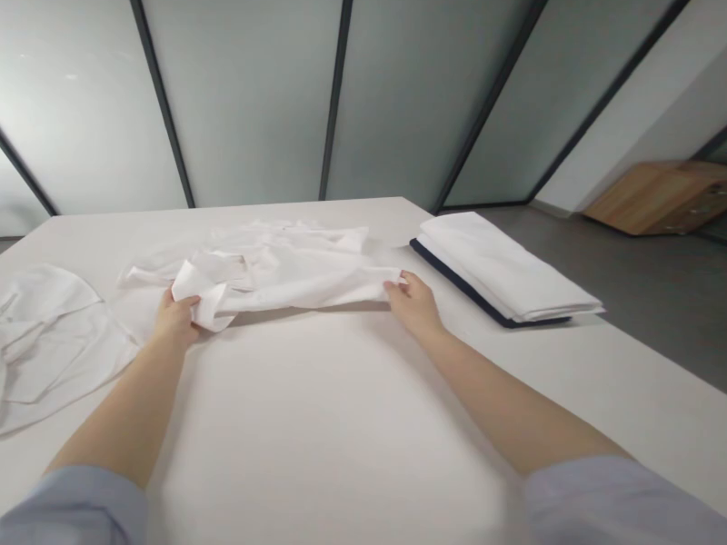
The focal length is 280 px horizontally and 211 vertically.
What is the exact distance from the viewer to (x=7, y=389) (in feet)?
0.869

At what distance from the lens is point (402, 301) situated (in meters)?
0.475

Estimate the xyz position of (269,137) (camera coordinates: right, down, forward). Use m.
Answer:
(-0.570, -1.160, 1.671)

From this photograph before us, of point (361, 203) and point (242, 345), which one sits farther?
point (361, 203)

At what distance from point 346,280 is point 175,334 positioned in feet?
0.951

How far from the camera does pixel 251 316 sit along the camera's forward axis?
0.472 meters

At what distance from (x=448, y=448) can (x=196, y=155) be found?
204.7cm

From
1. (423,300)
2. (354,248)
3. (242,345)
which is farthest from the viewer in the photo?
(354,248)

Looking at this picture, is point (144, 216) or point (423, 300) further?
point (144, 216)

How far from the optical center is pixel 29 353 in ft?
1.001

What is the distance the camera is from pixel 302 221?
0.808 metres

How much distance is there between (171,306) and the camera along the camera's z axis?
36.7cm

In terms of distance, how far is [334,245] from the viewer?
0.692m

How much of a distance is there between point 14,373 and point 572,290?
0.866 metres

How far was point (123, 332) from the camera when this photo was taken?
374 mm

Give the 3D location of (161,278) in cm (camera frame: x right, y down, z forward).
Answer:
(-37.5, 1.9, 45.7)

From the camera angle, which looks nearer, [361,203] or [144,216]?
[144,216]

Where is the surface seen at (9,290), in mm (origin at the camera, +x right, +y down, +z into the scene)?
(-700, 58, 384)

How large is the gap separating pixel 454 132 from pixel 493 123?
24.0cm

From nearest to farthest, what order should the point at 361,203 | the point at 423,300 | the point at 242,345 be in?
the point at 242,345
the point at 423,300
the point at 361,203

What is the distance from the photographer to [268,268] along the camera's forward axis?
1.775 feet

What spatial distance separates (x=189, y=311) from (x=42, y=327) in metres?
0.267

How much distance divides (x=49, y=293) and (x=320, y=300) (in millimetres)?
540
